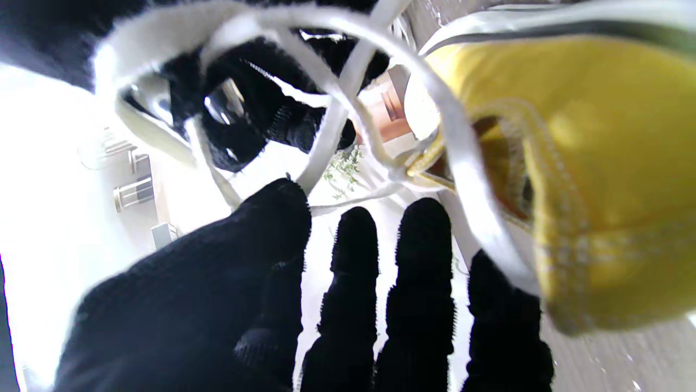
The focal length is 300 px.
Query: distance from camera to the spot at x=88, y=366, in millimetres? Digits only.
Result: 52
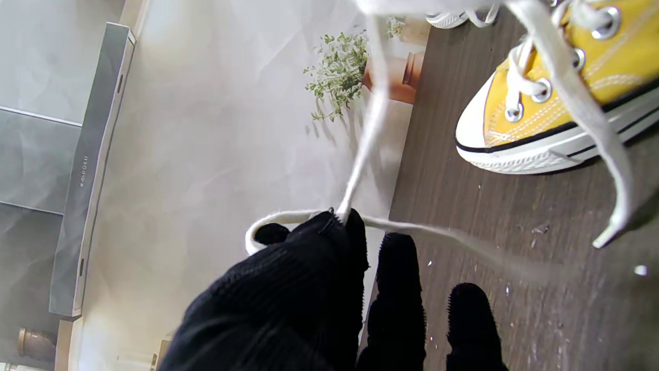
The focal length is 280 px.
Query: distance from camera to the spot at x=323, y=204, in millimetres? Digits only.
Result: 530
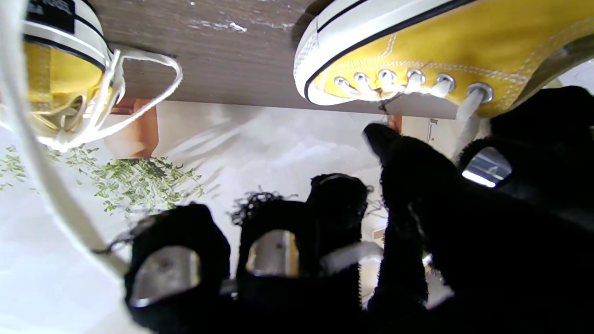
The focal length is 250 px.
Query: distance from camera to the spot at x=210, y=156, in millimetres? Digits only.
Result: 531
